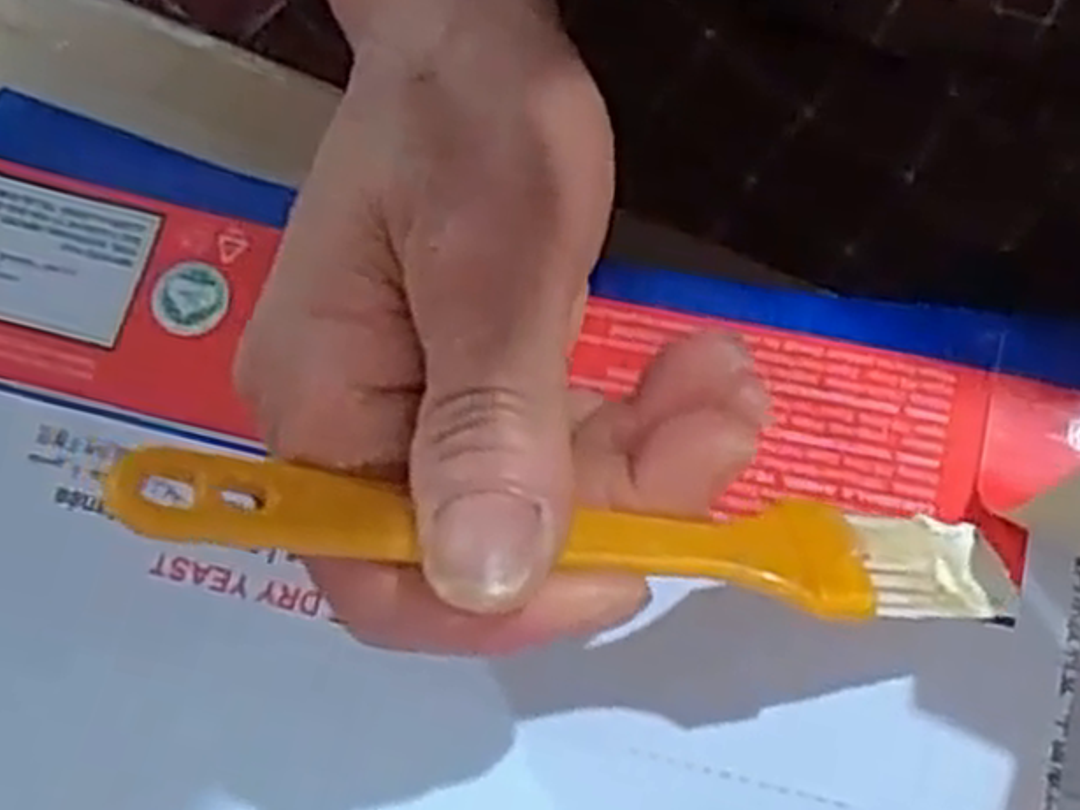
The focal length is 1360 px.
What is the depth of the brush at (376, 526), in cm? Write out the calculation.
Edges: (105, 481), (1015, 582)
Physical size parallel to the image plane ≈ 13.6 cm
Apparent size = √((1015 - 105)² + (582 - 481)²) = 916 px
Depth = focal length · physical size / apparent size = 1360 · 13.6 / 916 = 20.2 cm
